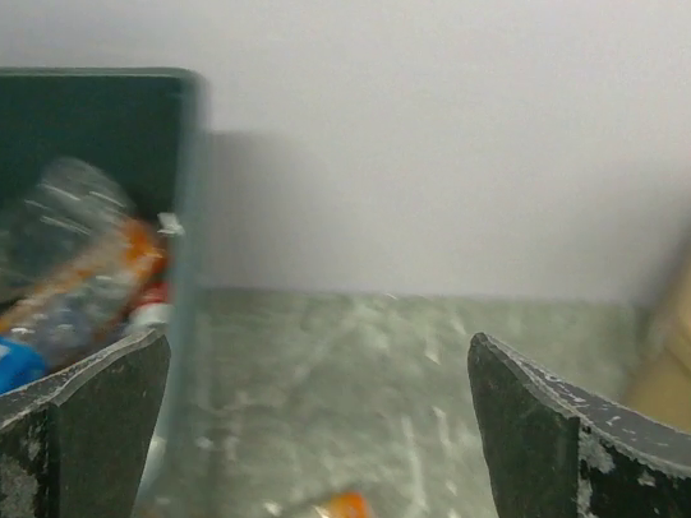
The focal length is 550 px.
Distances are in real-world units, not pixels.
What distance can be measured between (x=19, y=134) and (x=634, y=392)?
630 mm

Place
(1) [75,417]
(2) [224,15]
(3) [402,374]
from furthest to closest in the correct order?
(3) [402,374]
(2) [224,15]
(1) [75,417]

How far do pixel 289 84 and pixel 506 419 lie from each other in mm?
453

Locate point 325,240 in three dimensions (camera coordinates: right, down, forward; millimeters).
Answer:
(-24, -22, 657)

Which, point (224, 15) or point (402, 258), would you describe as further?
point (402, 258)

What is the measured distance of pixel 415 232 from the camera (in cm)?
64.9

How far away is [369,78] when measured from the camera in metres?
0.510

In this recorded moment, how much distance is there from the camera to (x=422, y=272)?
697 millimetres

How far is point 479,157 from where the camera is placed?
574mm

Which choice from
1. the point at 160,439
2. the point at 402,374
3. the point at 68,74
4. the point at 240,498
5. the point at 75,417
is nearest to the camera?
the point at 75,417

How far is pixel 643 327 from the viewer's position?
71.3cm

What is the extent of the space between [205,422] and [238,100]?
335 millimetres

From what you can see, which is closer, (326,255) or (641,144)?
(641,144)

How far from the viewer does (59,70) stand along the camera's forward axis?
0.394 m

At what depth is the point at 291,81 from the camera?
0.510 m

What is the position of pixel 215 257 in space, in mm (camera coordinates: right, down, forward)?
(-160, -2, 677)

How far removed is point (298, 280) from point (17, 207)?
33.5cm

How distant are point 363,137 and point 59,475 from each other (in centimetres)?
49.5

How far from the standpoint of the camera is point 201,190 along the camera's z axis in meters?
0.335

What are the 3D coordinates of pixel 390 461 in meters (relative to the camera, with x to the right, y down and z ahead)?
(0.047, 0.212, 0.571)

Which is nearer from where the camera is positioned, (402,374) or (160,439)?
(160,439)

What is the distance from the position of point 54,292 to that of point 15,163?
10.6cm

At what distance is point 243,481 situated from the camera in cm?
54.4
